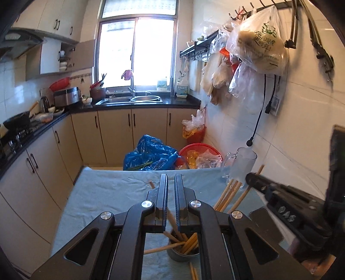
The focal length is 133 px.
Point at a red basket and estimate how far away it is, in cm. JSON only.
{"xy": [198, 151], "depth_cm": 97.7}
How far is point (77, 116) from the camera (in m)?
1.18
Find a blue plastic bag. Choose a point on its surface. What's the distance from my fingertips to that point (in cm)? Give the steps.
Where the fingertips would meet: pixel (171, 178), depth ≈ 13.1 cm
Blue plastic bag: pixel (149, 154), depth ≈ 85.9 cm
Ahead = object depth − fingertip depth = 85.9 − 13.1 = 72.8 cm
Right of the fingertips ≈ -14.7 cm
Down from the fingertips ≈ 3.6 cm
Distance = √(ahead² + right² + down²) = √(72.8² + (-14.7)² + 3.6²) = 74.4 cm
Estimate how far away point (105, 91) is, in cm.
153.9
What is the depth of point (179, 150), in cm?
160.0
